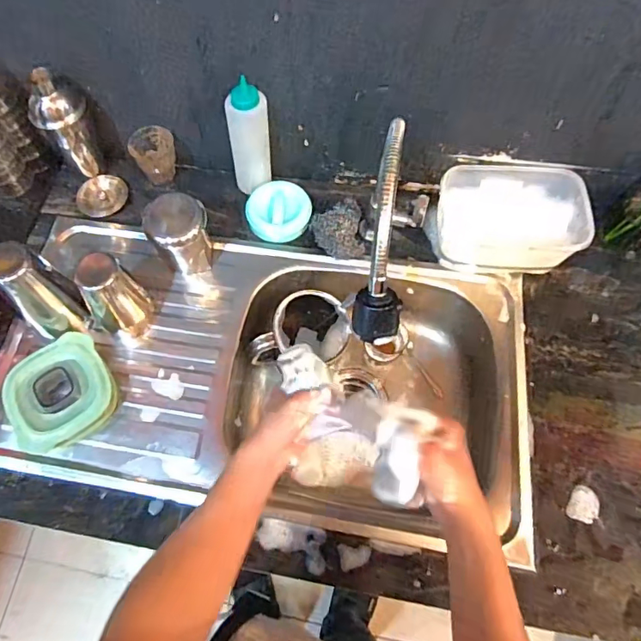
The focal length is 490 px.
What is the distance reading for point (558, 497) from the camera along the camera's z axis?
0.655 m

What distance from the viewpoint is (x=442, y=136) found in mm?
743

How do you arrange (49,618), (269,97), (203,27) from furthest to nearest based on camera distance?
(49,618)
(269,97)
(203,27)

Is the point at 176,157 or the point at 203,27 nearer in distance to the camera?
the point at 203,27

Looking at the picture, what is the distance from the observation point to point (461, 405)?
792mm

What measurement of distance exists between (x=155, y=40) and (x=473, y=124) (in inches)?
18.38

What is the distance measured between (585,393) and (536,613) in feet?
0.928

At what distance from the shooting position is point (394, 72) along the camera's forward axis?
647mm

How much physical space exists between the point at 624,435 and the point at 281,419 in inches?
18.50

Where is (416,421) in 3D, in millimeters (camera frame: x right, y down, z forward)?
(96, 103, 517)

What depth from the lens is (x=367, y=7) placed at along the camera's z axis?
57.6 centimetres

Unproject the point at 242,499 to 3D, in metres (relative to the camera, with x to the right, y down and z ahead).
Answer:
(-0.077, 0.173, 0.472)

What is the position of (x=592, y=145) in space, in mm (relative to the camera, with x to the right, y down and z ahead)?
(375, -245, 716)

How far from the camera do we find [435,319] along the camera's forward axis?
0.831 m

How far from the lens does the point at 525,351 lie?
2.377 feet

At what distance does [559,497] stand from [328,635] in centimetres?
87.5

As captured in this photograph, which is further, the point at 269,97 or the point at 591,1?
the point at 269,97

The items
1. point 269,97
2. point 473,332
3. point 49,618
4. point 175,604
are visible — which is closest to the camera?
point 175,604

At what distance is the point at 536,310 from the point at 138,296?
58.1 cm

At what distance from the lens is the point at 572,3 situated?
545 millimetres

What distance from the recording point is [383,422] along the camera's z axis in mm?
501

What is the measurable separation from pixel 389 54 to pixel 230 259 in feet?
1.162

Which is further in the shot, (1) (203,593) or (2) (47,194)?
(2) (47,194)
